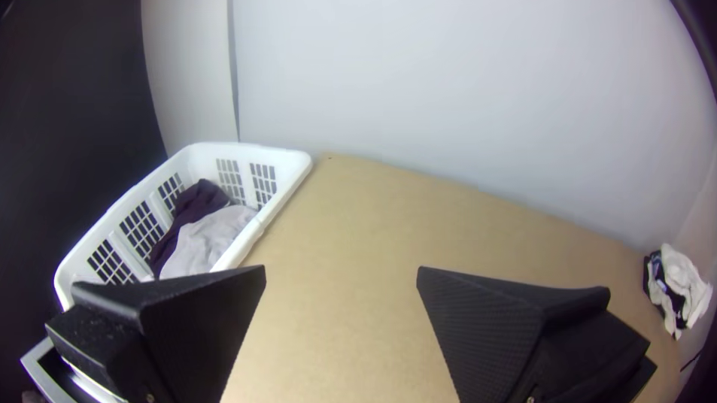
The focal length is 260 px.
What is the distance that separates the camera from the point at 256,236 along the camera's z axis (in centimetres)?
36.1

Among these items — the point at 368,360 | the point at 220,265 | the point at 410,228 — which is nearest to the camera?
the point at 368,360

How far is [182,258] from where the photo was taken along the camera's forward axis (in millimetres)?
470

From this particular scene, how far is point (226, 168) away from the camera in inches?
24.68

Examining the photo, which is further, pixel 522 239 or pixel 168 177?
pixel 168 177

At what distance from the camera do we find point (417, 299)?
32.5 cm

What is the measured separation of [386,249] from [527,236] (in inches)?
11.97

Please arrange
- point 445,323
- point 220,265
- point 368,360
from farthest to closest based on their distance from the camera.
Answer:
point 220,265
point 368,360
point 445,323

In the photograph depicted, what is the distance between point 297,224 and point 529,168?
1.886 feet

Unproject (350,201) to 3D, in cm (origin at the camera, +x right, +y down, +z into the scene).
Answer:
(-1.3, -0.1, 46.8)

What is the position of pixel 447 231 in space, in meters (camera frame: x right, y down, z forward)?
(0.155, 0.052, 0.431)

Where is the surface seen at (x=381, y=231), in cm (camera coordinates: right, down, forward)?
(3.7, 4.8, 41.8)

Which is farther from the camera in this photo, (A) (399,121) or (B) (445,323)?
(A) (399,121)

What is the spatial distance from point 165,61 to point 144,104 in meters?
0.27

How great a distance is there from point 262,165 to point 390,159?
334mm

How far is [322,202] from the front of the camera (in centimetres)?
45.8

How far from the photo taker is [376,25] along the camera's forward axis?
49.2cm

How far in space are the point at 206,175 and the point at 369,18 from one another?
59.9 cm

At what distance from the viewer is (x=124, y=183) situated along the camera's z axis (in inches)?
32.66

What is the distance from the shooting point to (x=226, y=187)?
66.0cm

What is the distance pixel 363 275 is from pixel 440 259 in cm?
12.6

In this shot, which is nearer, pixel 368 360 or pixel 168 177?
pixel 368 360

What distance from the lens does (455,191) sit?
1.732ft
